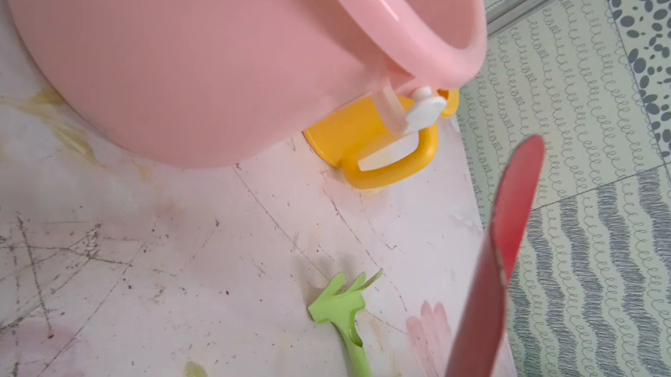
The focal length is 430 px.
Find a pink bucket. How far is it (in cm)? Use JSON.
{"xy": [212, 11], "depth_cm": 15.6}
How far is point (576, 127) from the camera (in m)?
0.707
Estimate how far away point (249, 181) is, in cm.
32.0
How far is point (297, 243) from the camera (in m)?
0.344
